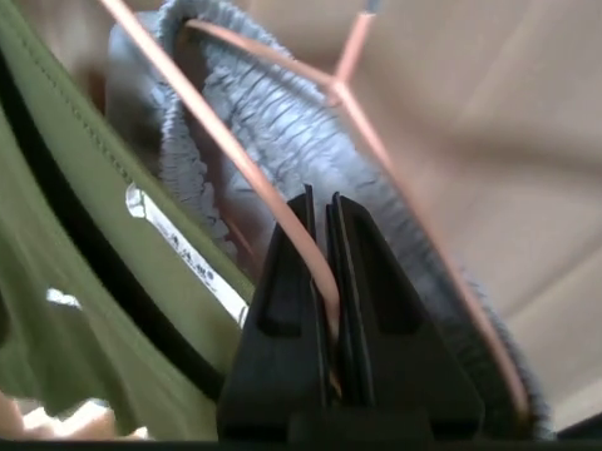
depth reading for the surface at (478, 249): 42.4 cm
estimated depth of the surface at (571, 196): 35.5 cm
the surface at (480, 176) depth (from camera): 38.1 cm
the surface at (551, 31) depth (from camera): 29.8 cm
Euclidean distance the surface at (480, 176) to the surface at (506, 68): 9.8 cm
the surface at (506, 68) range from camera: 32.3 cm
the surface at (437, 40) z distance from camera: 32.5 cm
